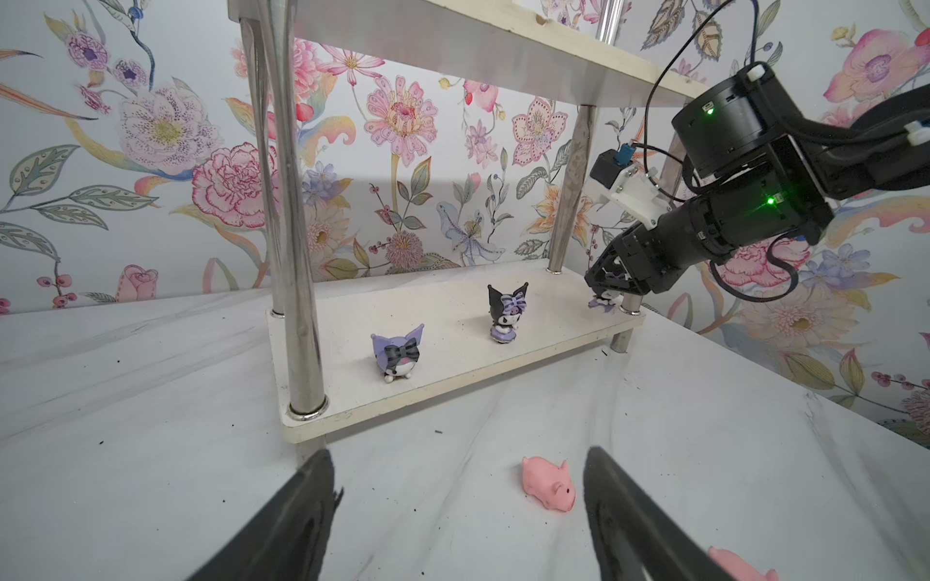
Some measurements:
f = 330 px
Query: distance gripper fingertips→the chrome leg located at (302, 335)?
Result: ~178 millimetres
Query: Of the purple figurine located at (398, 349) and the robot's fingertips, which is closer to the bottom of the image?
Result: the robot's fingertips
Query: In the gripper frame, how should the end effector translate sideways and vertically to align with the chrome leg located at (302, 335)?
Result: left: 110 millimetres and down: 48 millimetres
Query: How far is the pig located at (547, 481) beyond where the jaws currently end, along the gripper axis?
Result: ~116 millimetres
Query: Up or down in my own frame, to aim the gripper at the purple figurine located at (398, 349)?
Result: down
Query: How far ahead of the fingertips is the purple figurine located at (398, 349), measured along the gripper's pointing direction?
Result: ~168 millimetres
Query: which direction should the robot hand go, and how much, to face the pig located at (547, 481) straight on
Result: right: 77 millimetres and down: 180 millimetres
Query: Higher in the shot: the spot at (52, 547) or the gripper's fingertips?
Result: the gripper's fingertips
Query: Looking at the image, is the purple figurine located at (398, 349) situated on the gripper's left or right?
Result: left
